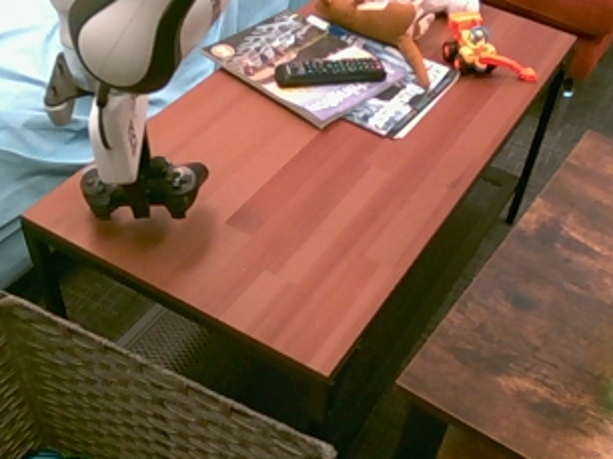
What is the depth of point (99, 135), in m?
0.776
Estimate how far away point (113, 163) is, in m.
0.794
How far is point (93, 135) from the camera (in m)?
0.776
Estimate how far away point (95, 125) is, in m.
0.773
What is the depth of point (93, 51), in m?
0.659
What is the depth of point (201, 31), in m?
0.705
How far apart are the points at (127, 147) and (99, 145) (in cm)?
2.7
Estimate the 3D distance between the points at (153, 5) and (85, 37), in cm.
7.1
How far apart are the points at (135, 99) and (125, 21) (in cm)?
22.1
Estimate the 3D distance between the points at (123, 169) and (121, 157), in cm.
1.4
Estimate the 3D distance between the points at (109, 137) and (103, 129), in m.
0.015
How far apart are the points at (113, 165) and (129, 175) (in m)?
0.019
